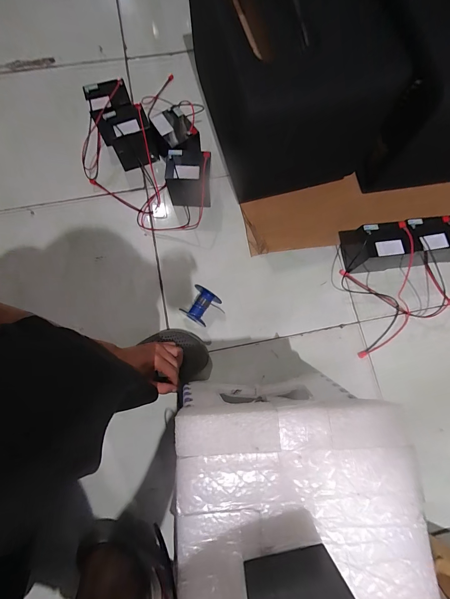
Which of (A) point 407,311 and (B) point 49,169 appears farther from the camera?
(B) point 49,169

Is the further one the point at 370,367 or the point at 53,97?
the point at 53,97

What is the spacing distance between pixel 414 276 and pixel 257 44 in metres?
0.657

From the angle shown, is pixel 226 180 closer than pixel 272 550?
No

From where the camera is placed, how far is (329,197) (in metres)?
0.657

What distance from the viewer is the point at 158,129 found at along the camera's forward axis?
58.2 cm

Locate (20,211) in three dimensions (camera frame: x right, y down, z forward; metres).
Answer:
(-0.451, -0.194, 0.634)

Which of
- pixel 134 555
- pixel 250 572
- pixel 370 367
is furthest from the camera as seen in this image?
pixel 370 367

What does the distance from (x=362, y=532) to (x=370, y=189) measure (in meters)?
0.662

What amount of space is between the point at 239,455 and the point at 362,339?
17.46 inches

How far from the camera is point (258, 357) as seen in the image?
1.937ft

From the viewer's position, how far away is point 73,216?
0.643 m

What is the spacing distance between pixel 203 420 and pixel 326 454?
11.4cm

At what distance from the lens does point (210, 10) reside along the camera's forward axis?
2.024 ft

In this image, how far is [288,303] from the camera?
2.013 feet

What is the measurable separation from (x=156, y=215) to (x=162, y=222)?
0.022 metres

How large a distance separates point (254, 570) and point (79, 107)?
98.8 cm

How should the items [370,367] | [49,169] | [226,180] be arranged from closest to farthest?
[370,367] < [226,180] < [49,169]

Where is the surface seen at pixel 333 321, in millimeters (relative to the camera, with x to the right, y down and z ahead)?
(230, 46, 607)

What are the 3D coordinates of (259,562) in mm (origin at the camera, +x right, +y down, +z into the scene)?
(28, 218, 238)

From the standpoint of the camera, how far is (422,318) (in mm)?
605

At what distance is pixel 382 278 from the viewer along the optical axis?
634 millimetres

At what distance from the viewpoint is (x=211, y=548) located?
23.9 centimetres
